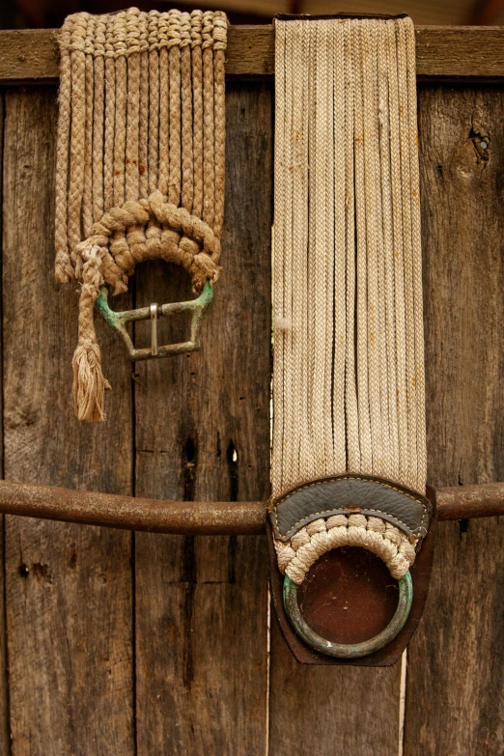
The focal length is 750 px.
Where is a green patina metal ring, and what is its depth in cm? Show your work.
Pixel: (349, 647)
Edges: (293, 626), (406, 619)
Apparent size = √((406 − 293)² + (626 − 619)²) = 113 px
Physical size ≈ 9.8 cm
Distance from the camera = focal length × physical size / apparent size = 750 × 9.8 / 113 = 65.0 cm
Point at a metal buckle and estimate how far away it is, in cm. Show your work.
Pixel: (153, 317)
Edges: (109, 324), (201, 321)
Apparent size = √((201 − 109)² + (324 − 321)²) = 92 px
Physical size ≈ 8.2 cm
Distance from the camera = focal length × physical size / apparent size = 750 × 8.2 / 92 = 66.8 cm
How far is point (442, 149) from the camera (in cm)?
73.0
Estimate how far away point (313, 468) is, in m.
0.664
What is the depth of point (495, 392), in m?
0.735
